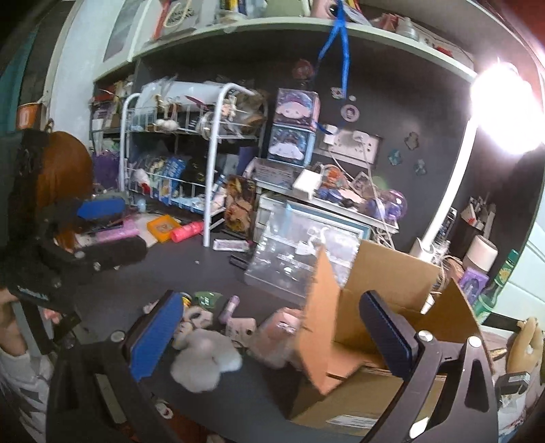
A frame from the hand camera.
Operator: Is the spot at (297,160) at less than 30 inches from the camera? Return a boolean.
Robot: true
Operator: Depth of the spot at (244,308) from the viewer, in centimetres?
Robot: 33.8 centimetres
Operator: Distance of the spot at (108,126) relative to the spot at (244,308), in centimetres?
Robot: 82.5 centimetres
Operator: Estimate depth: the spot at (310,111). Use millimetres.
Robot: 394 millimetres
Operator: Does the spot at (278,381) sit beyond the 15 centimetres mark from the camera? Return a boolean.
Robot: true
